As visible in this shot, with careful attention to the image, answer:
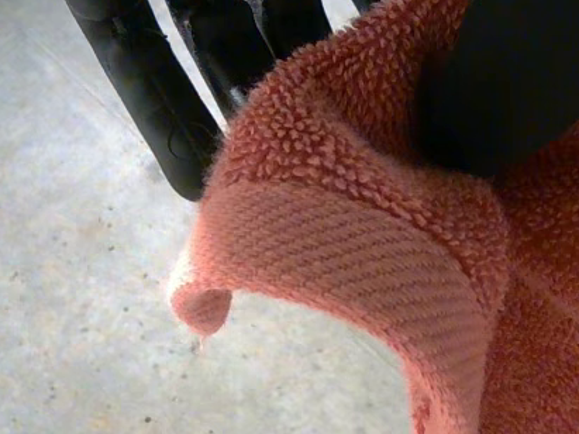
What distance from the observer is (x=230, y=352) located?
76.1 cm

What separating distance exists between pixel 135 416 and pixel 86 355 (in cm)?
11.6

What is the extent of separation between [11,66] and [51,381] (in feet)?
2.098

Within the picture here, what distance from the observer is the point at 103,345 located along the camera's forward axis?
799 millimetres

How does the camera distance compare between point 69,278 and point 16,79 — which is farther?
point 16,79

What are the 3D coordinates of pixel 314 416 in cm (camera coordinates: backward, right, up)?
(-70.1, 3.3, -24.8)

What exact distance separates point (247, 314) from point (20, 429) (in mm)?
321

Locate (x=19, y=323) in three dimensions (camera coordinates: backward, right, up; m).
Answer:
(-0.840, -0.384, -0.151)

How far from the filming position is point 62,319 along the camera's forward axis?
83.0 centimetres

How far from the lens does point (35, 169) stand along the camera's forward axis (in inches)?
38.36

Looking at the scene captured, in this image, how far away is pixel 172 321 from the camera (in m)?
0.797

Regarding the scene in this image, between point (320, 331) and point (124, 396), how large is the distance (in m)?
0.269

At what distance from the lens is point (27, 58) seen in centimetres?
111.3

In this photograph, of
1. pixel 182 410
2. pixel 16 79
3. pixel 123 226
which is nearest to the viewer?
pixel 182 410

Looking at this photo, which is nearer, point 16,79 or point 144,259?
point 144,259

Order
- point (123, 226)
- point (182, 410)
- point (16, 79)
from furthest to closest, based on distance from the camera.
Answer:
point (16, 79), point (123, 226), point (182, 410)

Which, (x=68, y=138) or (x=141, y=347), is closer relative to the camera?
(x=141, y=347)

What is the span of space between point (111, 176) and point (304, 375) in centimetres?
46.3

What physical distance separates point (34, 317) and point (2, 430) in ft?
0.494

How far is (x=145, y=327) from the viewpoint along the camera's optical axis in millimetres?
800

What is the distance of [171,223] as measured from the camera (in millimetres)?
874

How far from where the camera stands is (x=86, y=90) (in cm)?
104.1

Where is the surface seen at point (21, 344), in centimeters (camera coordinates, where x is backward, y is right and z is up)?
(-82.3, -37.2, -17.8)
